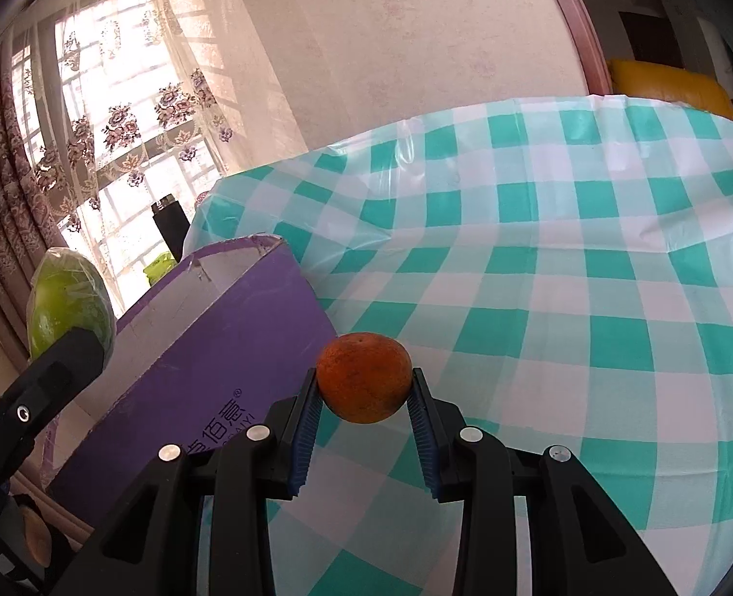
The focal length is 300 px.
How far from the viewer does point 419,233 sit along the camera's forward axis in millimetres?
437

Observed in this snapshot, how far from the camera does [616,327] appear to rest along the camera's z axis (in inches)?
7.04

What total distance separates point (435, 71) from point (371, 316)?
77.1 centimetres

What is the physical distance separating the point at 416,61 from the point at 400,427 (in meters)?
0.917

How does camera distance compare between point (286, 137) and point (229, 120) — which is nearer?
point (286, 137)

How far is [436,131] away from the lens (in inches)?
16.56

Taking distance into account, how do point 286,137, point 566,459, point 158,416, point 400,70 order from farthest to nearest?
point 286,137
point 400,70
point 158,416
point 566,459

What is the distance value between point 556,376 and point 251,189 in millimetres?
457

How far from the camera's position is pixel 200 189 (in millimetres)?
1173

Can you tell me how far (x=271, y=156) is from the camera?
0.938 meters

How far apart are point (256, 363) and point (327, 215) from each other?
11.51 inches

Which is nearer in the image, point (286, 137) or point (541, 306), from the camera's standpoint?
point (541, 306)

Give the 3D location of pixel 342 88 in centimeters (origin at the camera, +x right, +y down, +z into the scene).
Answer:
(-8.2, -73.2, 85.8)

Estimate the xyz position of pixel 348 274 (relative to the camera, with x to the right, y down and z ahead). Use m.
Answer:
(-0.026, -0.033, 0.417)

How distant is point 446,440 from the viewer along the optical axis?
76 mm

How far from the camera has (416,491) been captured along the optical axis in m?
0.152

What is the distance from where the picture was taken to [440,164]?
0.421 m
